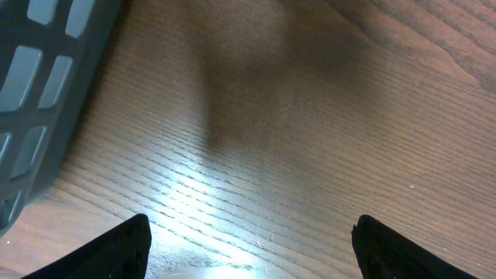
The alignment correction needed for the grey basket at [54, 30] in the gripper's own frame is 3.4 inches to the left and 2.6 inches up.
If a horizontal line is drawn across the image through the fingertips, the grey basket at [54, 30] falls above it.
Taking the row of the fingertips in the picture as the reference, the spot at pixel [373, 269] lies below it.
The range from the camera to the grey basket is 4.4 inches.
